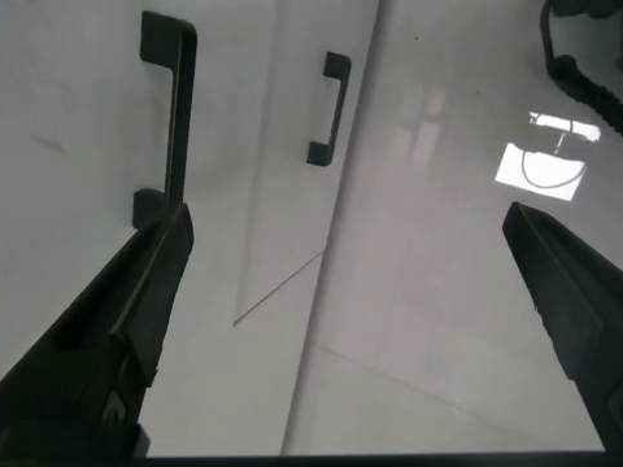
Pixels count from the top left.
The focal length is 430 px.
Q: Which one is more distant from the lens: the spot at pixel x=456, y=74 or the spot at pixel x=435, y=352?
A: The spot at pixel x=435, y=352, I'd say.
Q: I need to know if the spot at pixel x=556, y=183 is closer than 12in to the camera. Answer yes or no.
A: No.
Q: How far is the spot at pixel x=584, y=99 from the spot at pixel x=373, y=247? Give it in inches.
A: Looks like 13.2in.
Q: distance camera the spot at pixel x=613, y=107
Give it in inches.
A: Approximately 18.6in.
Q: Check whether the distance from the camera to the spot at pixel x=584, y=99 is below 42in. Answer yes or no.
A: Yes.
Q: So how far away from us is the spot at pixel x=373, y=247 in this picture? Give it in inches.
A: Close to 26.1in.
Q: Camera distance of the spot at pixel x=423, y=187? Give it in inches.
A: About 23.7in from the camera.
